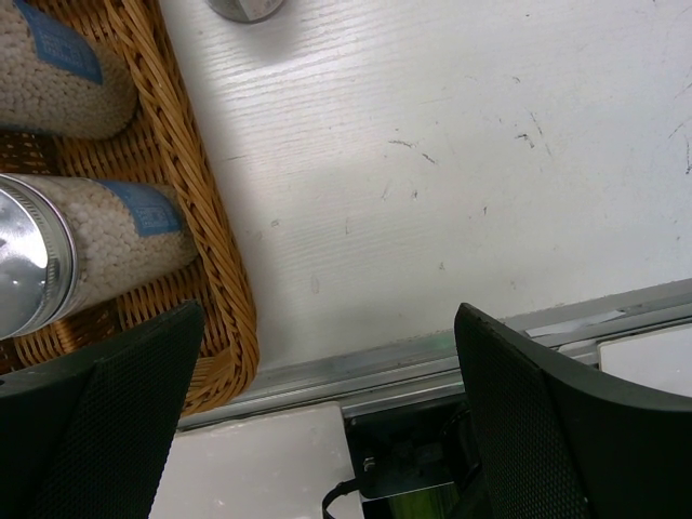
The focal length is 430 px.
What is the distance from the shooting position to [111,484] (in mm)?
92

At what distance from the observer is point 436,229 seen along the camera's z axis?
11.86 inches

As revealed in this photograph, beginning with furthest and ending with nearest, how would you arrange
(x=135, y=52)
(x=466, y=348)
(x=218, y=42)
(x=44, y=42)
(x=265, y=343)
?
(x=265, y=343), (x=218, y=42), (x=135, y=52), (x=44, y=42), (x=466, y=348)

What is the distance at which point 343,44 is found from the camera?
27.4 centimetres

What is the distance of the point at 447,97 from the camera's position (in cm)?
28.2

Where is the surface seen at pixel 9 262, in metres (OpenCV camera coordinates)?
(-0.110, -0.001, 0.137)

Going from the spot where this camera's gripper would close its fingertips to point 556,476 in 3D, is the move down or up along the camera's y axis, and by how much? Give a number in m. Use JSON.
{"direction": "down", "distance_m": 0.023}

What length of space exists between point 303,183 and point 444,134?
102 mm

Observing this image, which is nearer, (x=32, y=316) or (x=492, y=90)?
(x=32, y=316)

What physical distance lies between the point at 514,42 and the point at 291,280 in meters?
0.220

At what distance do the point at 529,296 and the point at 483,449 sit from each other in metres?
0.220

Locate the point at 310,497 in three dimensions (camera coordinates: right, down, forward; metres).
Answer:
(-0.028, 0.186, 0.337)

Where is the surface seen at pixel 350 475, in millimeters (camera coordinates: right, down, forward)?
(4, 166, 333)

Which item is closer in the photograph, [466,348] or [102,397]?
[102,397]

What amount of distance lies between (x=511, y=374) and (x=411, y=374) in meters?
0.235

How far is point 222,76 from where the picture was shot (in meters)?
0.275

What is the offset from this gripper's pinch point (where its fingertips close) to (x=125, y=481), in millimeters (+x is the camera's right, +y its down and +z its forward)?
(-45, 34, -52)

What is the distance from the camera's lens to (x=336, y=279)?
306 mm

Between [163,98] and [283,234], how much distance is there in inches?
4.50

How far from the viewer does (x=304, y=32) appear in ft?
0.890

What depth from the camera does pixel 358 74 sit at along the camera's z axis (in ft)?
0.910

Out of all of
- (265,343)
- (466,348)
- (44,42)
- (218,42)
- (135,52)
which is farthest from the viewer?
(265,343)

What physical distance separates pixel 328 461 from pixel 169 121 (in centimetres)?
26.6

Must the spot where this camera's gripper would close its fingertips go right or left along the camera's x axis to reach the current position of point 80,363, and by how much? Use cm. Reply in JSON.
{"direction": "left", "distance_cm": 5.0}

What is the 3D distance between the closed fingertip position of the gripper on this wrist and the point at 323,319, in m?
0.165

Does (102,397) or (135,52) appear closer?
(102,397)

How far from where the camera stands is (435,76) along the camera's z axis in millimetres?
279
